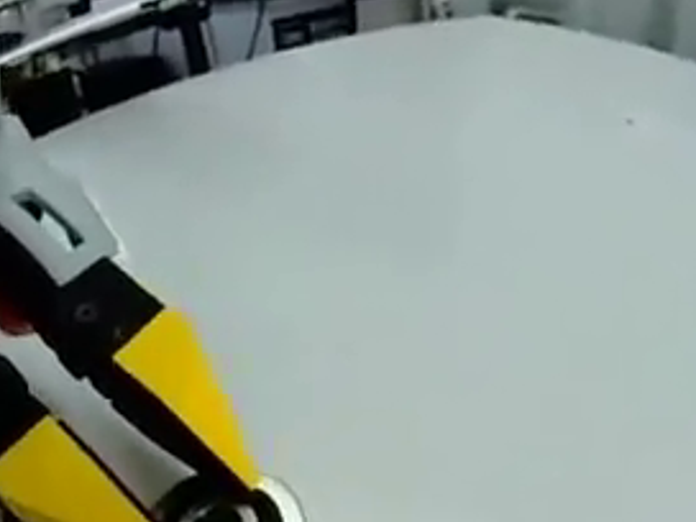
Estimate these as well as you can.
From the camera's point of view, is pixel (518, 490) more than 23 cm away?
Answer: No.
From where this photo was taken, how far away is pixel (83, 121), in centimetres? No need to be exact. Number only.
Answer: 55
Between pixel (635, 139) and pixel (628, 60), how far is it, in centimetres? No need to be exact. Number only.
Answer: 42
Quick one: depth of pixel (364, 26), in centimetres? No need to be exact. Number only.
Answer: 227
